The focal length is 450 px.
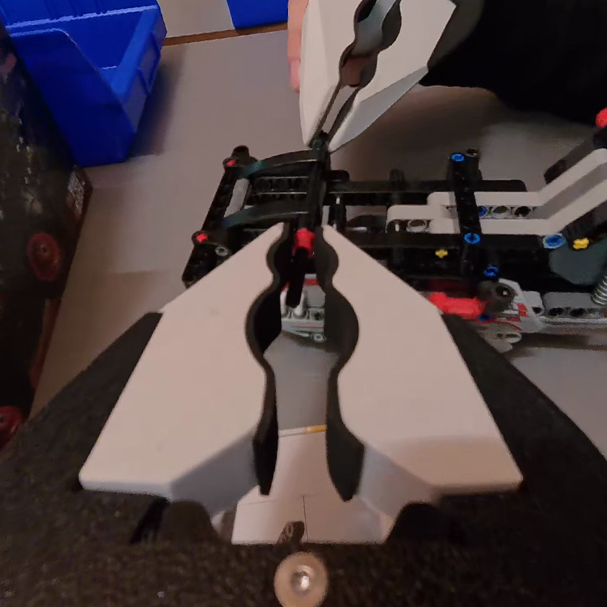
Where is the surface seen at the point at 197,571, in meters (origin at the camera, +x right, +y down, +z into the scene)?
(-0.012, 0.030, 0.053)

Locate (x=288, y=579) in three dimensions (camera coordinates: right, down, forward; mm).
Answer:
(-2, 32, 54)

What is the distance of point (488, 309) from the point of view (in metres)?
0.161

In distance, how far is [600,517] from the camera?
0.204 ft

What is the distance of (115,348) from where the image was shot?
3.47 inches

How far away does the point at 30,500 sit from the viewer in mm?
64

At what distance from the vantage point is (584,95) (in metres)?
0.301

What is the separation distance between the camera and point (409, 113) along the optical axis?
356mm

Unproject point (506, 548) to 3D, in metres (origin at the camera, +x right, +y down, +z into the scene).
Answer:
(0.026, 0.031, 0.059)

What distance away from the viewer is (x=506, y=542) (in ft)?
0.195

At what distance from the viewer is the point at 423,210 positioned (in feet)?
0.561

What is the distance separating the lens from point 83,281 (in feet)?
0.882
